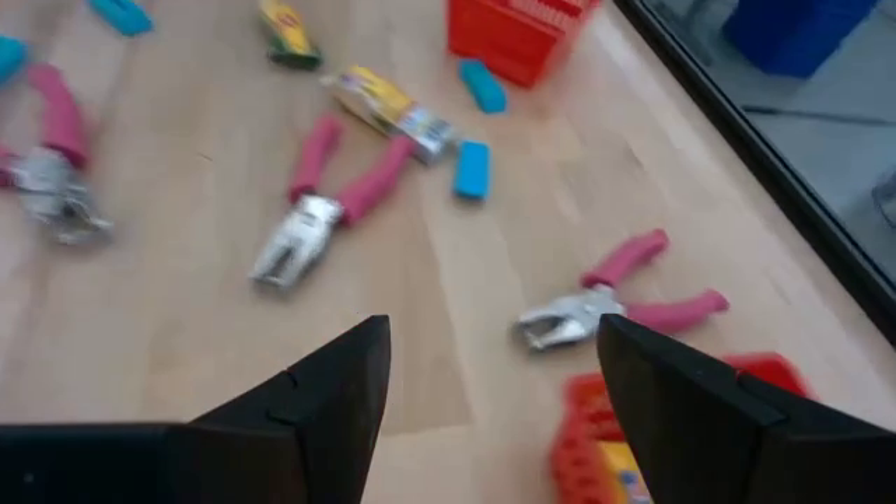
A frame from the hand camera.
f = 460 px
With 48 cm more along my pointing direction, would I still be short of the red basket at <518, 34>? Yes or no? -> no
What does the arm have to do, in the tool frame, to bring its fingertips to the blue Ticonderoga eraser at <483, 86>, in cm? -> right 1.7 cm; up 5.4 cm; forward 29.6 cm
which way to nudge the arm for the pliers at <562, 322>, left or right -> right
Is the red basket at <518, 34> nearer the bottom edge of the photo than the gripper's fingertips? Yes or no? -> no
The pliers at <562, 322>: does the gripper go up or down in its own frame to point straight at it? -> down
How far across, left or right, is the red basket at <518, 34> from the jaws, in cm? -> right 4.4 cm
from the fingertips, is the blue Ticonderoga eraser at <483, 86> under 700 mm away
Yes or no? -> yes
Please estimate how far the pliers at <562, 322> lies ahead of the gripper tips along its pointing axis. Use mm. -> about 115 mm
